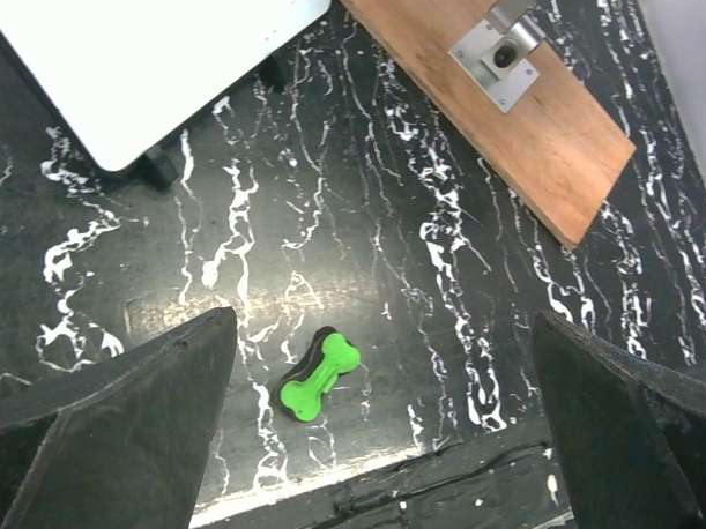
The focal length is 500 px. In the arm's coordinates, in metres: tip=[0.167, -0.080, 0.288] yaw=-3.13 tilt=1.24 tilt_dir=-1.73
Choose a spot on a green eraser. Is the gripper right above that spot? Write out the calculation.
Green eraser: pixel (331, 360)
Going straight down, the gripper lands at: (218, 379)
Offset right in the image ≈ 0.084 m
Offset up in the image ≈ 0.017 m
Image right, in the arm's axes = (cos(yaw), sin(yaw)) = (cos(-3.13), sin(-3.13)) = (-1.000, -0.012)
Image up, in the arm's axes = (-sin(yaw), cos(yaw)) = (0.012, -1.000)
Move = offset right × image right + offset up × image up = 0.084 × (-1.000, -0.012) + 0.017 × (0.012, -1.000) = (-0.084, -0.018) m
Goal = tip + move = (0.167, -0.080) + (-0.084, -0.018) = (0.083, -0.098) m
Distance to move = √((-0.084)² + (-0.018)²) = 0.086 m
Lined up (within 0.02 m)? 0.086 ≥ 0.02, so no
